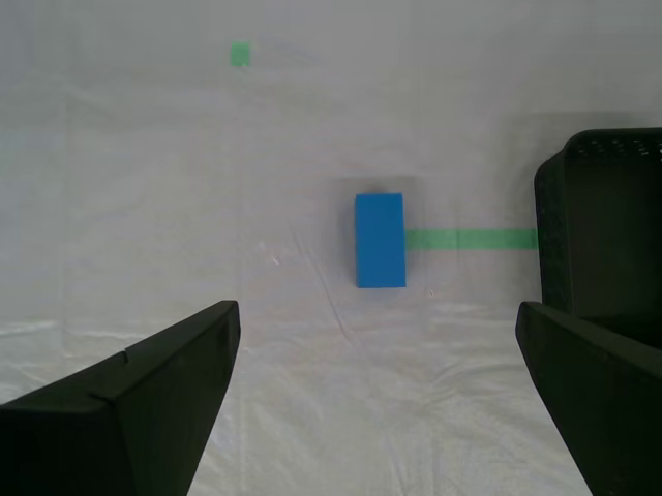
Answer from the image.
Based on this photo, what's the distance between the spot at pixel (605, 275) and the basket near (604, 228)?
=> 4.4 cm.
Need the farther of the spot at pixel (302, 207) and the spot at pixel (110, 373) from the camera.
=> The spot at pixel (302, 207).
What is the distance between the camera and the spot at pixel (191, 355)?
=> 7.9 cm.
I'd like the distance from the camera to the block near (379, 239).
=> 33.9 cm.
Tell me how far into the scene the basket near (604, 228) sits, measured from the camera.
=> 37.8 cm.
Compute the norm of the vector from the block near (379, 239) to the spot at pixel (110, 373).
=> 28.5 cm.
